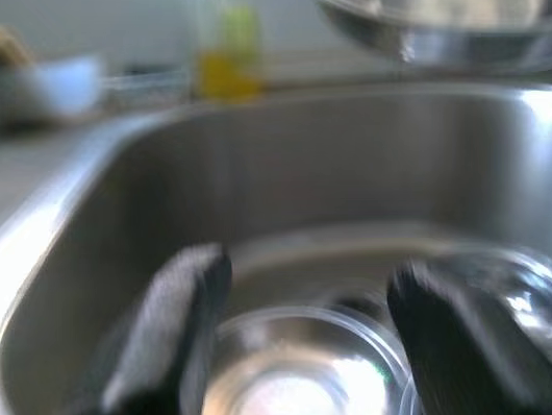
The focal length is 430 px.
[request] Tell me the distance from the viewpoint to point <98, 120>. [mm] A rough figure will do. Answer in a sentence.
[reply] The camera is 423 millimeters from point <98, 120>.
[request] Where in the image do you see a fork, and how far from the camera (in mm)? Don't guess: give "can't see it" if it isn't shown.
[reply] can't see it
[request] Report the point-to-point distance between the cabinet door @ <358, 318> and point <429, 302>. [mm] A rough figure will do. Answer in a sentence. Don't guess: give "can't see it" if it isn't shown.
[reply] can't see it
